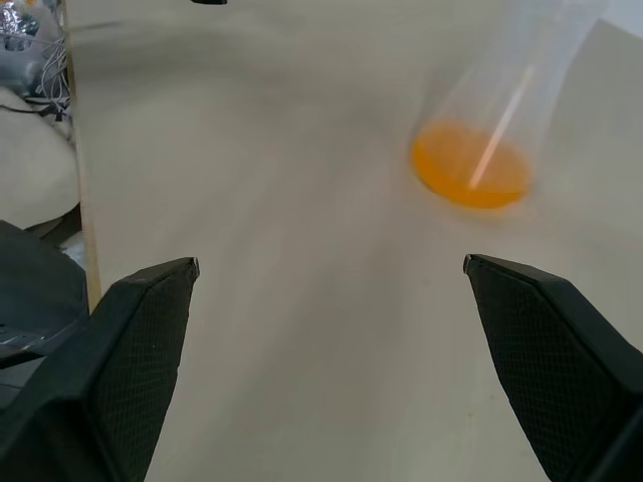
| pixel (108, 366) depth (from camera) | 2.3 inches. |
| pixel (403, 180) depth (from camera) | 10.5 inches. |
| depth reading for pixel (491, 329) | 3.5 inches. |
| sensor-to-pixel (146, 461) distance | 2.7 inches. |
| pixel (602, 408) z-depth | 2.2 inches. |
